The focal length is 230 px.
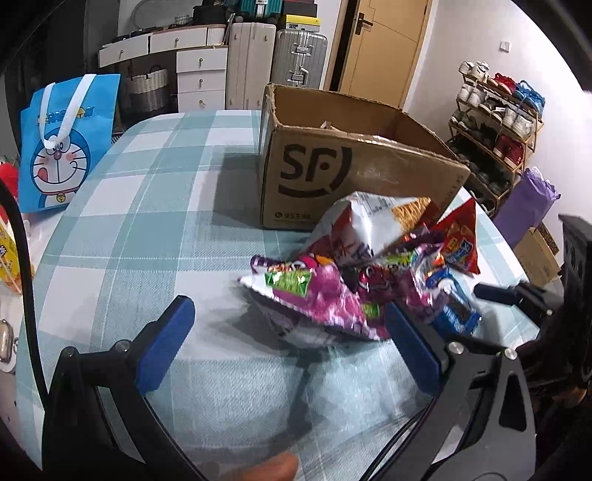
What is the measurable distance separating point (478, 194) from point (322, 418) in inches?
80.43

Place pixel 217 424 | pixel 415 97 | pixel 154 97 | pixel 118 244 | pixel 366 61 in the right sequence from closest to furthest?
pixel 217 424 → pixel 118 244 → pixel 154 97 → pixel 366 61 → pixel 415 97

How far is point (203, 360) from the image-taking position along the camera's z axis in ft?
0.480

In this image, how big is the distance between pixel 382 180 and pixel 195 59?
5.530 ft

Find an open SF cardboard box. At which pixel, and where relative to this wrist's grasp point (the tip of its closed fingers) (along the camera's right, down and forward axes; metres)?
(355, 166), offset (0.059, -0.096, 0.057)

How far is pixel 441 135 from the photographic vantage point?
173.2cm

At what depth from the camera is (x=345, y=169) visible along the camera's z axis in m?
0.189

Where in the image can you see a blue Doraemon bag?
(59, 144)

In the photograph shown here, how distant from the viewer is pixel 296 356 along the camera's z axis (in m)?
0.160

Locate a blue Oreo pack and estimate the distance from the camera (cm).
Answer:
(454,307), 17.1 cm

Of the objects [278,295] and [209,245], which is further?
[209,245]

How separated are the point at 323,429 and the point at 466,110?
2.273 metres

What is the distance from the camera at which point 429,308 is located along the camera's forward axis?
0.432 feet

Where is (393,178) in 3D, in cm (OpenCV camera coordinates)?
(10.2, -5.6, 20.2)

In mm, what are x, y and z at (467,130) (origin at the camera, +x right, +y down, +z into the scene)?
(1457, -866, 1285)

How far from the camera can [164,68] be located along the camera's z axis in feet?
4.009

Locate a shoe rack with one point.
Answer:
(496, 122)

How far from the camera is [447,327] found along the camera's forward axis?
0.542ft

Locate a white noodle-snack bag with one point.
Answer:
[374,222]

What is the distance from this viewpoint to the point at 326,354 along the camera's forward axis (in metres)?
0.164

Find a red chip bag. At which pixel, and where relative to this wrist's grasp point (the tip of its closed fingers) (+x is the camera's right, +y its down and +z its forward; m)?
[459,236], offset (0.208, -0.035, 0.092)

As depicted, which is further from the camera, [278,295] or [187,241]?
[187,241]

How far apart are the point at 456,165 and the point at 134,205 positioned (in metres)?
0.380
